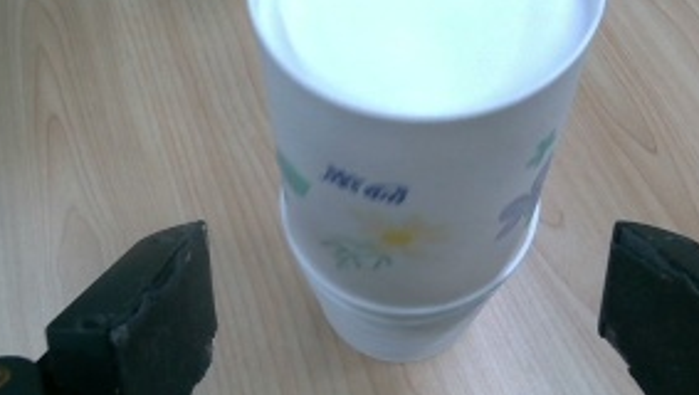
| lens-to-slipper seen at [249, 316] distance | slipper not visible |
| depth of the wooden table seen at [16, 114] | 30.0 centimeters |
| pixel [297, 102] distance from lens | 9.0 centimeters |
